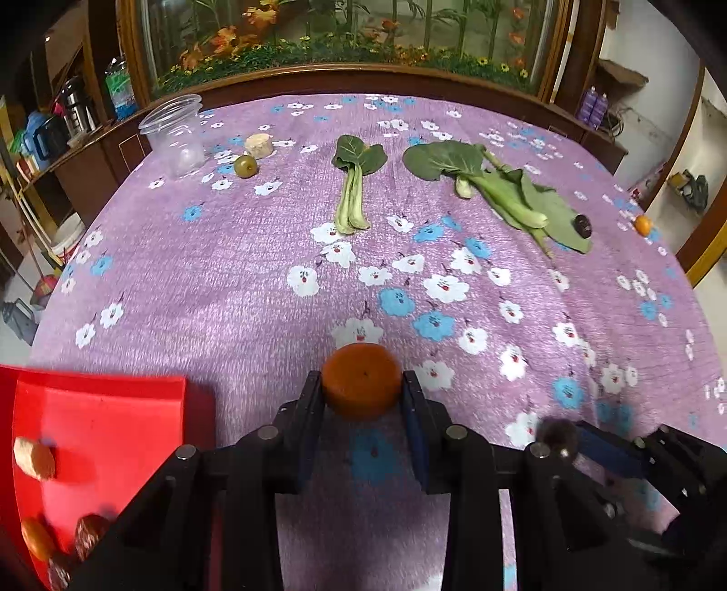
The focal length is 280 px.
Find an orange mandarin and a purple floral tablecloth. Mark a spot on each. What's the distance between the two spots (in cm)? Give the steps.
Orange mandarin: pixel (362, 381), depth: about 10.3 cm
Purple floral tablecloth: pixel (227, 273), depth: about 16.9 cm
Difference in the image plane: about 10.2 cm
Depth difference = 16.9 - 10.3 = 6.6 cm
Distance = sqrt(difference in the image plane^2 + depth difference^2) = sqrt(10.2^2 + 6.6^2) = 12.1 cm
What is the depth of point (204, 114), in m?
0.36
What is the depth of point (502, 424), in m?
0.12
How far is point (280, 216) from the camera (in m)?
0.20
